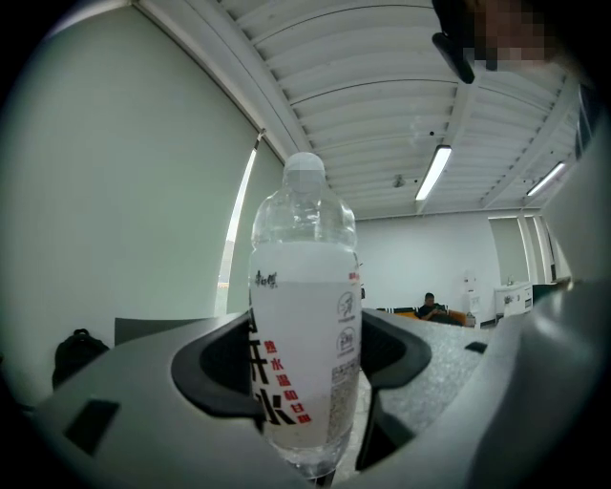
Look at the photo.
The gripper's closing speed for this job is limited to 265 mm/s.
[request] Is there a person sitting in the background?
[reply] Yes, someone is sitting at the far side of the room.
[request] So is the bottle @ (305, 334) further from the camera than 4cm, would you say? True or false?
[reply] true
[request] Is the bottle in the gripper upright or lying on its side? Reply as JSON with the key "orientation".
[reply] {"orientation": "upright"}
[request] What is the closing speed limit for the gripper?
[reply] 265 mm/s
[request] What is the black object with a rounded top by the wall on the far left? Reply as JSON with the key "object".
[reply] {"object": "backpack"}
